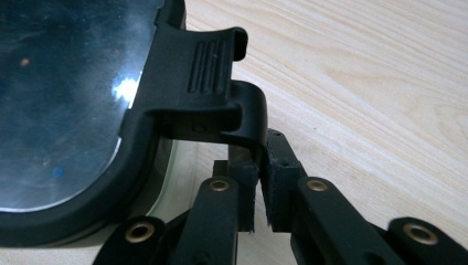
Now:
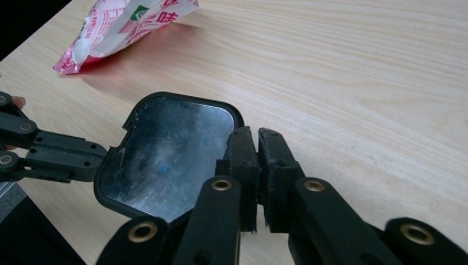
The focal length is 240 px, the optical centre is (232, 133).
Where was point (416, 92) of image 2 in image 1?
[388, 69]
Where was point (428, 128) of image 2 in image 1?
[399, 113]
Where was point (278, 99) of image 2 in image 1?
hidden
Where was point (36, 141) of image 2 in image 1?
out of view
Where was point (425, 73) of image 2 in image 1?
[398, 49]
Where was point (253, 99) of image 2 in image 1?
hidden
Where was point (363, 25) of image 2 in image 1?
out of view
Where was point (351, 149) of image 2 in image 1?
[313, 131]
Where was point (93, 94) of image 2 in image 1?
out of view
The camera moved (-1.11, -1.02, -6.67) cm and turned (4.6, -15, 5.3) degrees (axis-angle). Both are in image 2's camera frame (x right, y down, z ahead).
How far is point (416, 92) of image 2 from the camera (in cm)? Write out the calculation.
In image 1: (388, 69)
Lens distortion: small
Corrected for the turn = (388, 69) rotated by (-4.6, 15, -5.3) degrees = (485, 56)
Shift in x = 485 - 416 = 69 px
Pixels from centre = 485 - 232 = 253 px
Depth = (focal length * move right - pixels from centre * move ahead) / shift = (240 * (-1.11) - 253 * (-6.67)) / 69 = (-266.4 - (-1687.51)) / 69 = 1421.11 / 69 = 20.6 cm
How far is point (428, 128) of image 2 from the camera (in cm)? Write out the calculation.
In image 1: (399, 113)
Lens distortion: small
Corrected for the turn = (399, 113) rotated by (-4.6, 15, -5.3) degrees = (512, 107)
Shift in x = 512 - 428 = 84 px
Pixels from centre = 512 - 232 = 280 px
Depth = (focal length * move right - pixels from centre * move ahead) / shift = (240 * (-1.11) - 280 * (-6.67)) / 84 = (-266.4 - (-1867.6)) / 84 = 1601.2 / 84 = 19.1 cm
